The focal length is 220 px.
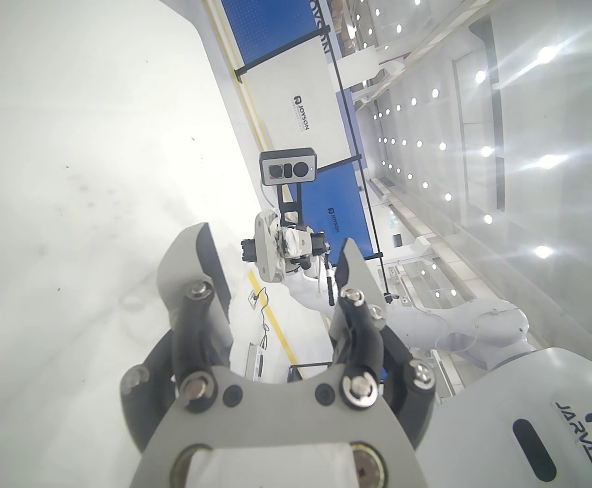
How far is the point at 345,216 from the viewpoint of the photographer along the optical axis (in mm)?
3264

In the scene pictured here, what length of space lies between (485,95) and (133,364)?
6342 millimetres

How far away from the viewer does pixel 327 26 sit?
7.535ft

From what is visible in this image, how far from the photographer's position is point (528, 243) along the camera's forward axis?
3.68 m

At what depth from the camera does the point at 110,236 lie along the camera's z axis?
0.23 metres

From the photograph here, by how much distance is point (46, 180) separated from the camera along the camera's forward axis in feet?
0.61

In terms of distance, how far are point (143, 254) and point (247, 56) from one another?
3.23 m

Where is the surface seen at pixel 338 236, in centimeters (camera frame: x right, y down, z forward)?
(79.2, -12.6, 343.9)

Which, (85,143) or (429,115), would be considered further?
(429,115)

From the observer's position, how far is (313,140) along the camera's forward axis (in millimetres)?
2836

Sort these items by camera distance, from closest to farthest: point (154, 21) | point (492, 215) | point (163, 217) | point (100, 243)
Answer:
point (100, 243), point (163, 217), point (154, 21), point (492, 215)

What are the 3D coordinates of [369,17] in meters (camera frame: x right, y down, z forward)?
(2.237, -6.196, 5.591)

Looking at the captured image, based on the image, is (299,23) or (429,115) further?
(429,115)

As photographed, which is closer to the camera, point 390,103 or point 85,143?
point 85,143

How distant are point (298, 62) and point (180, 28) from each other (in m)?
2.64

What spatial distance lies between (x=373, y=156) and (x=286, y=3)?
6303 mm

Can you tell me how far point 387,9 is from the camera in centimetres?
496.8

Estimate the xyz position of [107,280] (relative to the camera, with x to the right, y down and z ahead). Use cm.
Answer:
(-18.8, 3.7, 22.4)

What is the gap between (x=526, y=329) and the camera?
0.37m

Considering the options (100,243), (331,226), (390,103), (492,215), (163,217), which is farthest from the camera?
(390,103)

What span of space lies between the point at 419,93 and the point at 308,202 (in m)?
5.30

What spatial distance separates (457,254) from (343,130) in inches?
191.88

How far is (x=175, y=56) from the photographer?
0.42 metres
